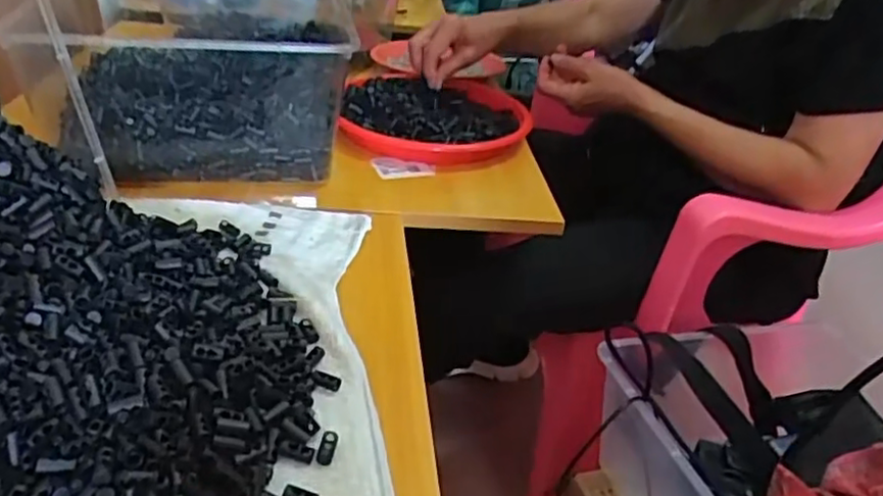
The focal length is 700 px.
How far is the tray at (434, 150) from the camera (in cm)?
87.2
